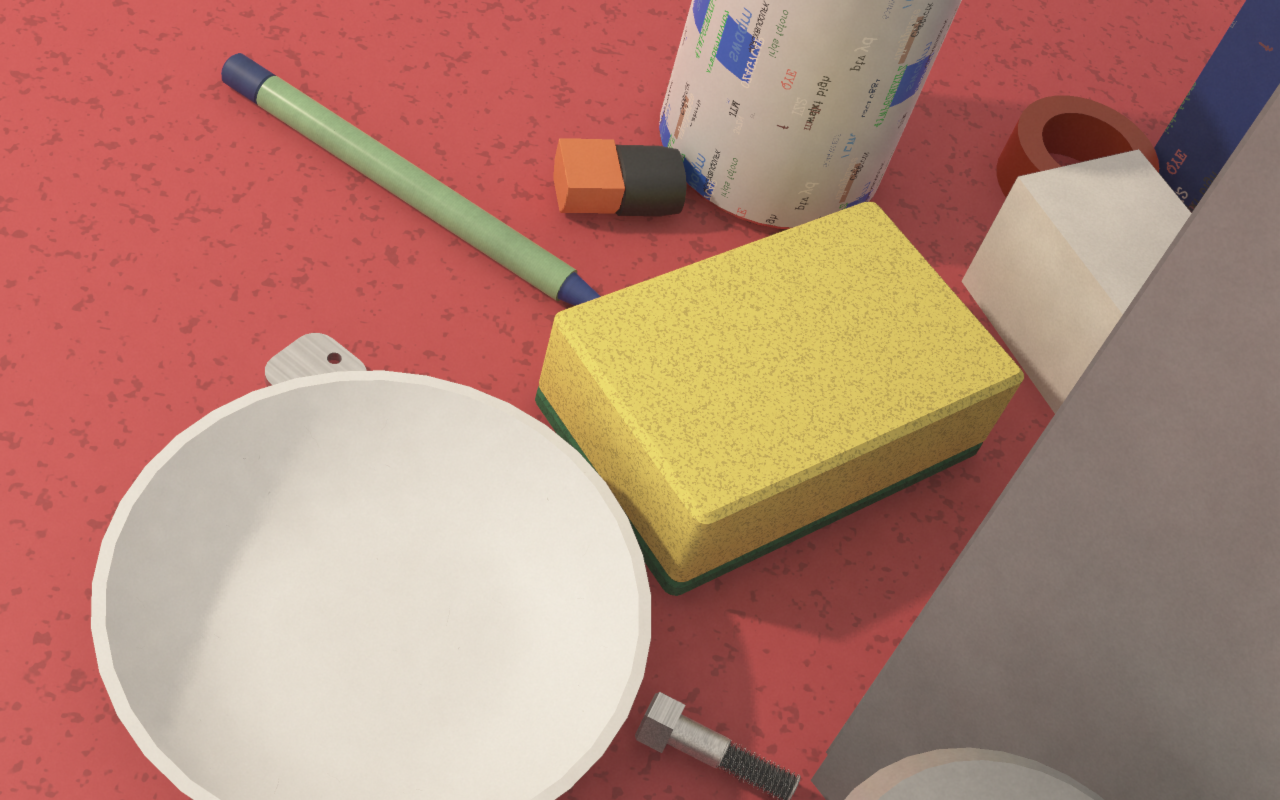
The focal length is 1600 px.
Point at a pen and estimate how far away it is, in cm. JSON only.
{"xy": [407, 181], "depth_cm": 46.7}
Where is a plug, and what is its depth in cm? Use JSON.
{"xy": [618, 178], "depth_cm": 47.5}
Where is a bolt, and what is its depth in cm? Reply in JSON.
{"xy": [710, 747], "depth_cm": 37.7}
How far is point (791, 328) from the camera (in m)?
0.424
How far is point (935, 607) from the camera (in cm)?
31.9
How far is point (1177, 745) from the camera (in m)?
0.279
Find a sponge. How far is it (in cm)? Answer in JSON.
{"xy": [772, 390], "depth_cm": 40.9}
